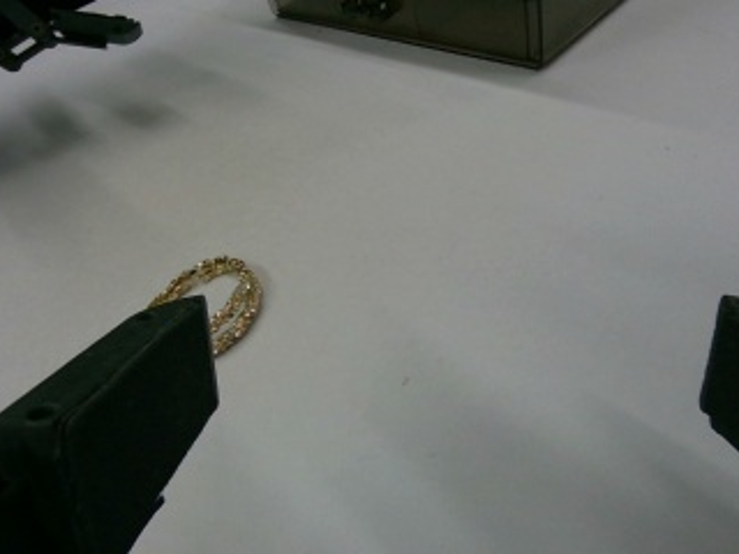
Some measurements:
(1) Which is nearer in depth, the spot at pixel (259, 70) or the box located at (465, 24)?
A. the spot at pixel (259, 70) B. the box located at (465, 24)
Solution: B.
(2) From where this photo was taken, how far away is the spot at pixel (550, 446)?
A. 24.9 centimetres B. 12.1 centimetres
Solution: B.
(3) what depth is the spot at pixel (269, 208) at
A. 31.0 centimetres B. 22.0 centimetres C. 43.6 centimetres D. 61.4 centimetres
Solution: B.
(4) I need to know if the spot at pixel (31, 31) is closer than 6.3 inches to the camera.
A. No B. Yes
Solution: A.
